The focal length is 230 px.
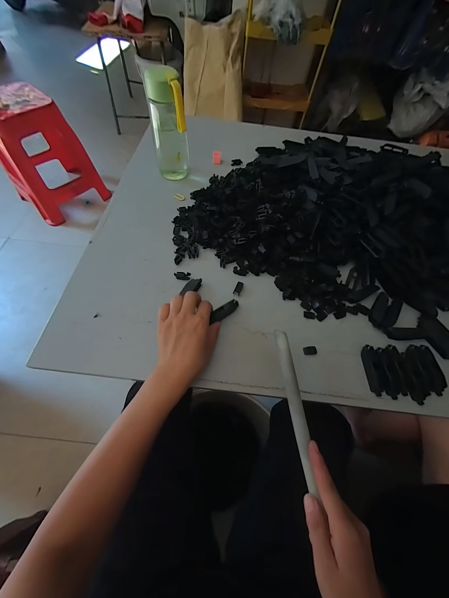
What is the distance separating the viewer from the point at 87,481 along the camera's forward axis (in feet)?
0.771

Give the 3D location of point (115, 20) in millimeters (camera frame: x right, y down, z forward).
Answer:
(-610, -1554, 1270)

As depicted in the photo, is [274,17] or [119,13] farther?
[119,13]

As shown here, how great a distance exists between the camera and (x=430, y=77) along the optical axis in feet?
4.049

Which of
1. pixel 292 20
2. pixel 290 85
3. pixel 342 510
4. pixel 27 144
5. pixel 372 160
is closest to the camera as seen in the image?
pixel 342 510

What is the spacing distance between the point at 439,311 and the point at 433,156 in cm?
38.8

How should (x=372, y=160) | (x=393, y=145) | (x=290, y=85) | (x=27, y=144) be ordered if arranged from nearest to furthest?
(x=372, y=160) < (x=393, y=145) < (x=27, y=144) < (x=290, y=85)

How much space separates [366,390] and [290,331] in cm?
14.5

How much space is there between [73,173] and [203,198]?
149.1 cm

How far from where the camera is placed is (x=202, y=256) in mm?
454

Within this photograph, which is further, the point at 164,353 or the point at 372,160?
the point at 372,160

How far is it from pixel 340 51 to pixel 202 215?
1594 mm

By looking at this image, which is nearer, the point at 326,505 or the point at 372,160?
the point at 326,505

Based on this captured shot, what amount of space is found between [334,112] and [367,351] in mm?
1698

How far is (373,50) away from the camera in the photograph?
3.805 feet

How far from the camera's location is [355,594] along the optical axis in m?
0.205

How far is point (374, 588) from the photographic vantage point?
0.687 feet

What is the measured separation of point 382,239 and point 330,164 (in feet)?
0.761

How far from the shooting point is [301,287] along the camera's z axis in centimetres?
42.6

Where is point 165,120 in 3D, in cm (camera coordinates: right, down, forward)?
(-11.9, -35.7, 45.7)

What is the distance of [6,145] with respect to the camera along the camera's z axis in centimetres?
90.6

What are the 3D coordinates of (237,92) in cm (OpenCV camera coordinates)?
(6.7, -108.7, 120.0)

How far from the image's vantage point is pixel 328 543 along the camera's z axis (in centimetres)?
23.5
